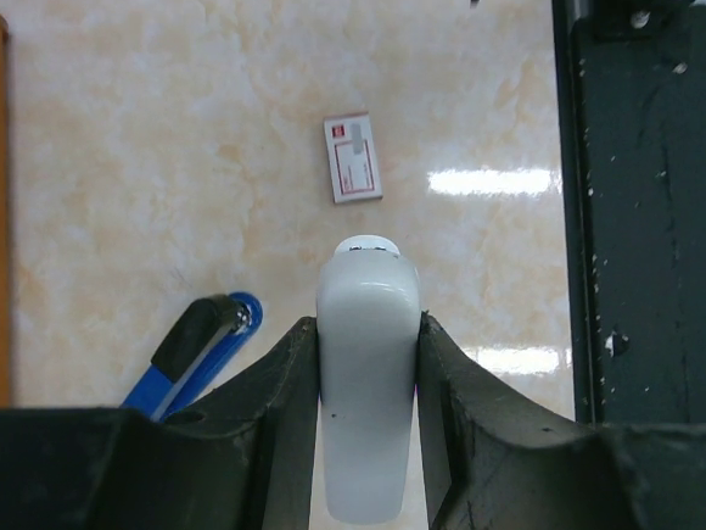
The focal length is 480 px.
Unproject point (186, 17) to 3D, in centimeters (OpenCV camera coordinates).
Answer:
(-15.0, -22.3, 43.0)

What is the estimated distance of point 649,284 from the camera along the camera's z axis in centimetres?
35.9

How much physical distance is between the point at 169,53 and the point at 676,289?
1.532 ft

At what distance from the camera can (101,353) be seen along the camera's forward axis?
39.4 centimetres

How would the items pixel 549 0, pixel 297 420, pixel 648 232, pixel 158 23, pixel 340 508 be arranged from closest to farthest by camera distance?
pixel 297 420, pixel 340 508, pixel 648 232, pixel 549 0, pixel 158 23

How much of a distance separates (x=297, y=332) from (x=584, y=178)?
33.4cm

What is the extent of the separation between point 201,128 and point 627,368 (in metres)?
0.397

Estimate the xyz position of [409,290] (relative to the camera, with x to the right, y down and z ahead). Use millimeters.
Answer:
(15, 7, 122)

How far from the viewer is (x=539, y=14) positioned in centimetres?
40.2

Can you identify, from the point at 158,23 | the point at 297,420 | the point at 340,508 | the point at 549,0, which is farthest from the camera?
the point at 158,23

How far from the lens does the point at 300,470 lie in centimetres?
10.8

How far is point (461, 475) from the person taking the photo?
0.075m

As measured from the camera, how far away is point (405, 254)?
0.384m

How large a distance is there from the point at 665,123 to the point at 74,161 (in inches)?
19.62

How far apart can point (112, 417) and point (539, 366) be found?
1.206 ft

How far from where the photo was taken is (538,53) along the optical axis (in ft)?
1.303

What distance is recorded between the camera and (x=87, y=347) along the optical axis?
396 mm

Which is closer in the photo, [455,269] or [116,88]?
[455,269]

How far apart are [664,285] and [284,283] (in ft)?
0.975

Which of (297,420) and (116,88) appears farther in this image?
(116,88)

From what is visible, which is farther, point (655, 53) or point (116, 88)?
point (116, 88)

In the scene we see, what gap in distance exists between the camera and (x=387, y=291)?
0.120m

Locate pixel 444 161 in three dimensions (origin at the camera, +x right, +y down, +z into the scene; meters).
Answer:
(0.076, -0.085, 0.391)
